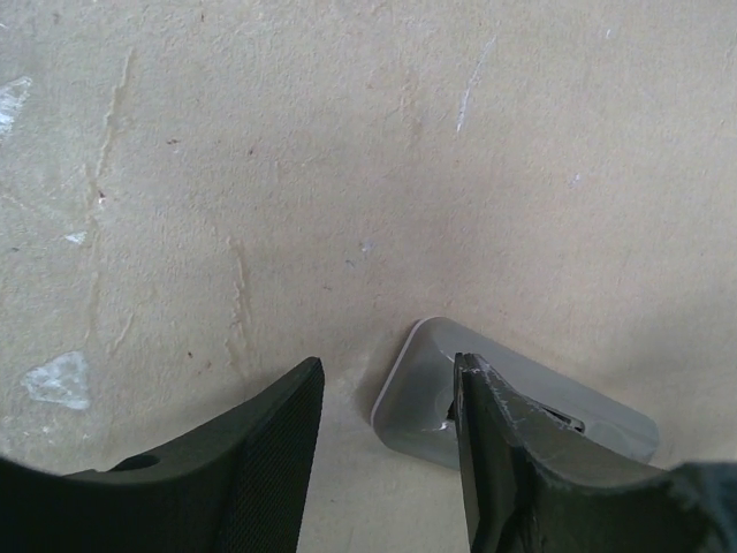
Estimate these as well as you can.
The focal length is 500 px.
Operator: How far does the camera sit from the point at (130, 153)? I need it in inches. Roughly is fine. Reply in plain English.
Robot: Roughly 6 inches from the viewpoint.
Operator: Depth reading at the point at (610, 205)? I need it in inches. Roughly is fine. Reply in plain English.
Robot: About 8 inches from the camera.
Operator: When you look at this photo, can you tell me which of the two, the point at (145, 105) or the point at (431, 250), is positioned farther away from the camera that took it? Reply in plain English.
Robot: The point at (431, 250) is deeper.
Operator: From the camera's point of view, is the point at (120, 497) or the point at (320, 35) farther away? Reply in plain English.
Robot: The point at (320, 35), I'd say.
